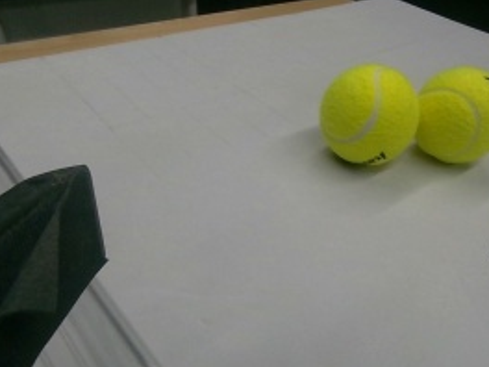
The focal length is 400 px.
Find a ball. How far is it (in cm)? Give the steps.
Position in the image: (369, 113)
Opposite edges: (369, 63), (369, 164)
Size in pixels = 164 - 63 = 101 px
True size ≈ 6.3 cm
Depth = focal length * true size / size in pixels = 400 * 6.3 / 101 = 25.0 cm
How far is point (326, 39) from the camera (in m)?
0.483
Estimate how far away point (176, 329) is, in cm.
17.8
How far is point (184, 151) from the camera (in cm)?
28.2
